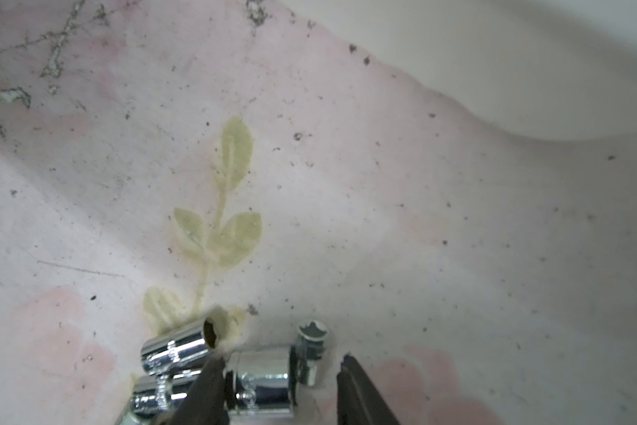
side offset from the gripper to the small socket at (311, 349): 1.1 cm right.
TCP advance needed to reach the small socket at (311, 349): 1.2 cm.
